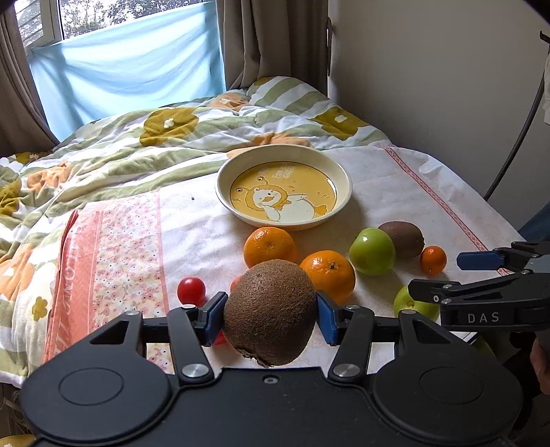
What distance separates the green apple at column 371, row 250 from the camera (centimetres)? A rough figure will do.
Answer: Roughly 27 cm.
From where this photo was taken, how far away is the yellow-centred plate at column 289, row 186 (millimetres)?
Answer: Roughly 402 mm.
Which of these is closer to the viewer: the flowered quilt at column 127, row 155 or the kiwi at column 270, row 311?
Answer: The kiwi.
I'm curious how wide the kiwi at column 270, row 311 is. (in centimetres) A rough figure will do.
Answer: Roughly 5 cm.
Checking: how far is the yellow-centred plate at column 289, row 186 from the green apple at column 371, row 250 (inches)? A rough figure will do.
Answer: Roughly 7 in.
